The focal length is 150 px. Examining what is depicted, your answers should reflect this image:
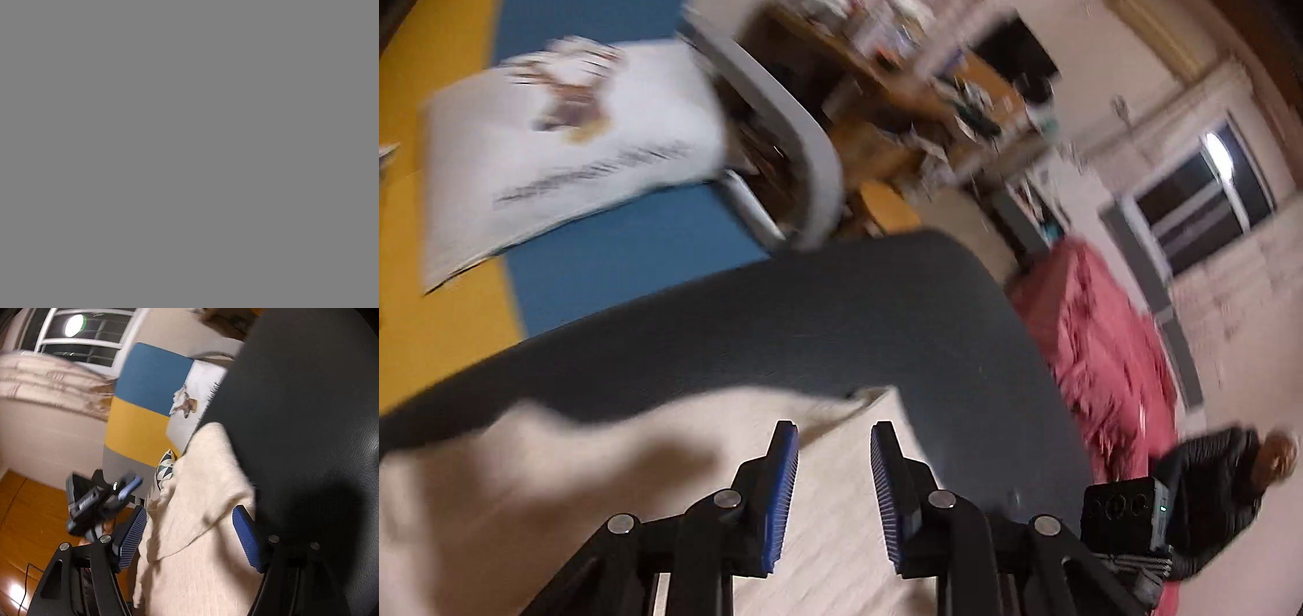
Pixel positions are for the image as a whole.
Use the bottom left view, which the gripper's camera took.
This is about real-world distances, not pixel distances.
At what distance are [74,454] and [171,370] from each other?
115.8 centimetres

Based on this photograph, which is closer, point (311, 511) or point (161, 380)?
point (311, 511)

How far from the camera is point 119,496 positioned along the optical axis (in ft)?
0.864

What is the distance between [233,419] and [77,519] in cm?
29.4

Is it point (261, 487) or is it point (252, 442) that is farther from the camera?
point (252, 442)

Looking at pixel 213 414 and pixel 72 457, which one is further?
pixel 72 457

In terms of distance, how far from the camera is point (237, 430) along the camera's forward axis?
0.198 meters

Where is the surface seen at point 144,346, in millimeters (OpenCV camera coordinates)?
(-253, -669, 675)

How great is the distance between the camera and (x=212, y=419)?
281mm

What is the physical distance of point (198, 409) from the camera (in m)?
0.625

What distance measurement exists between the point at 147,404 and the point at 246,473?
81.7 cm

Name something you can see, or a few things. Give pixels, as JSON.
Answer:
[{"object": "sweater", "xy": [203, 496]}]

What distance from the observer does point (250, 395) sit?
0.605ft

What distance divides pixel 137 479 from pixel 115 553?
206 mm

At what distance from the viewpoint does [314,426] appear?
0.094 meters

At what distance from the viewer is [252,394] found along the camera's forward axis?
18.1 centimetres

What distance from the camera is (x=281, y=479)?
0.387 ft

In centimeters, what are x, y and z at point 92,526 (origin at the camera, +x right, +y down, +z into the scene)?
(-16.6, 10.9, 21.0)
